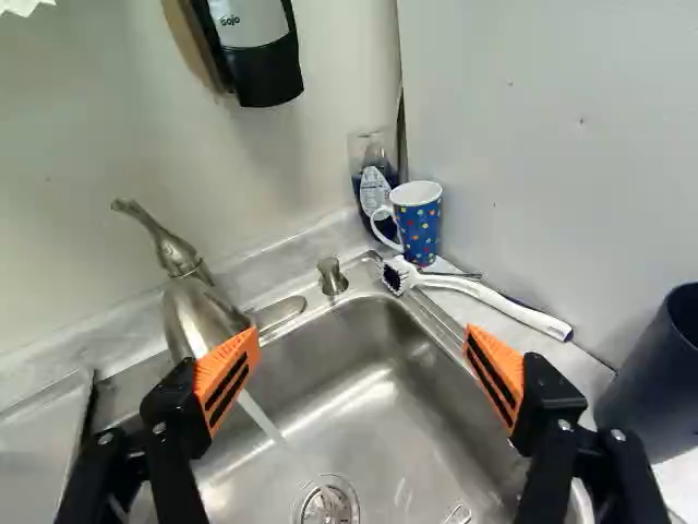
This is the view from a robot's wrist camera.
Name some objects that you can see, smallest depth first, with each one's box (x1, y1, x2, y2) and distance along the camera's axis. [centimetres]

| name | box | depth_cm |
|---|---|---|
| metal faucet | [111, 199, 252, 362] | 22.0 |
| black soap dispenser | [189, 0, 304, 107] | 28.6 |
| blue polka dot mug | [371, 180, 443, 267] | 41.2 |
| metal sink drain | [292, 474, 360, 524] | 43.1 |
| white dish brush | [382, 257, 574, 342] | 43.4 |
| dish soap bottle | [351, 131, 399, 239] | 46.4 |
| metal faucet | [317, 257, 349, 297] | 48.7 |
| stainless steel sink | [96, 253, 528, 524] | 54.0 |

